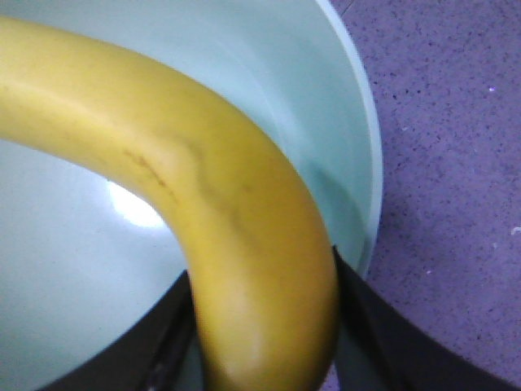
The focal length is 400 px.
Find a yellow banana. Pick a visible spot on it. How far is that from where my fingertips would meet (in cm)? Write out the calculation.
Where the fingertips would meet: at (268, 296), depth ≈ 11.7 cm
Yellow banana: at (85, 101), depth ≈ 9.1 cm
Ahead = object depth - fingertip depth = 9.1 - 11.7 = -2.6 cm
Right of the fingertips ≈ -4.2 cm
Down from the fingertips ≈ -5.1 cm
Distance = √(ahead² + right² + down²) = √((-2.6)² + (-4.2)² + (-5.1)²) = 7.1 cm
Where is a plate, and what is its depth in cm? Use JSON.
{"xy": [89, 258], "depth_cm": 21.1}
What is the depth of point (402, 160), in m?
0.27
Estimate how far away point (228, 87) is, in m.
0.21
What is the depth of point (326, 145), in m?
0.19
